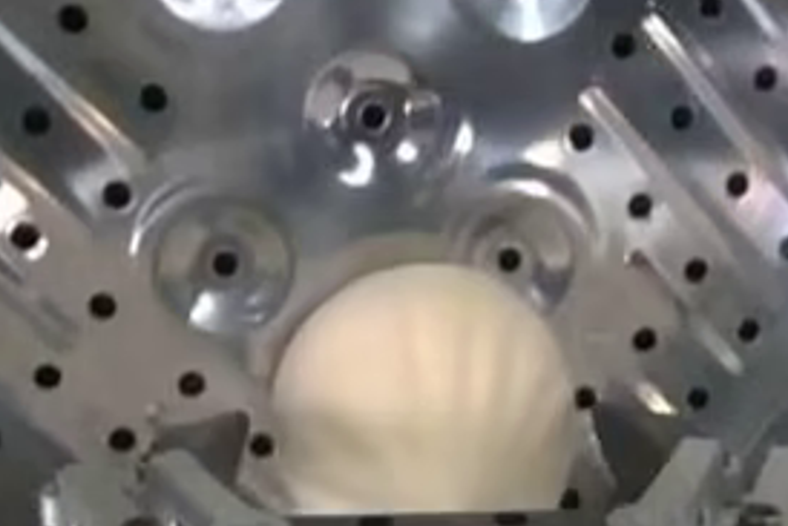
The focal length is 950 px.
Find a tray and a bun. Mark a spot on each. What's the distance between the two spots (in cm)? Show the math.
Tray: at (769, 116), depth ≈ 24.7 cm
Bun: at (421, 386), depth ≈ 23.4 cm
Difference across the image ≈ 11.4 cm
Depth difference = 24.7 - 23.4 = 1.3 cm
Straight-line distance = √(difference across the image² + depth difference²) = √(11.4² + 1.3²) = 11.5 cm
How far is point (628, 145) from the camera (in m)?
0.243
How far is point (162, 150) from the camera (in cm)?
22.5
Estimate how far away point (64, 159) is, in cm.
22.3
